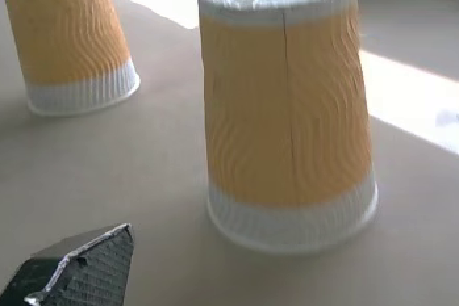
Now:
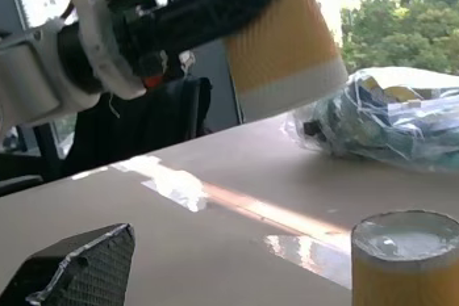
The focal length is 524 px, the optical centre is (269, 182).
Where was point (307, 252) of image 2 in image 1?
hidden
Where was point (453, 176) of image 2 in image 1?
out of view
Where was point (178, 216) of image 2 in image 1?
[167, 32]
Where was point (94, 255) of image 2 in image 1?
on the gripper
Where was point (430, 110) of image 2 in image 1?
out of view
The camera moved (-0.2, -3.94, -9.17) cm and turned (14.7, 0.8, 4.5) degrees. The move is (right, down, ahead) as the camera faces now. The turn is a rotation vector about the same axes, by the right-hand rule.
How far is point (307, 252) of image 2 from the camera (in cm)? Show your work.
Same point in image 1: hidden, so can't triangulate
Depth by eye: about 42.1 cm
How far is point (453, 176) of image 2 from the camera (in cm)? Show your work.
Same point in image 1: out of view, so can't triangulate
Depth by eye: about 52.7 cm
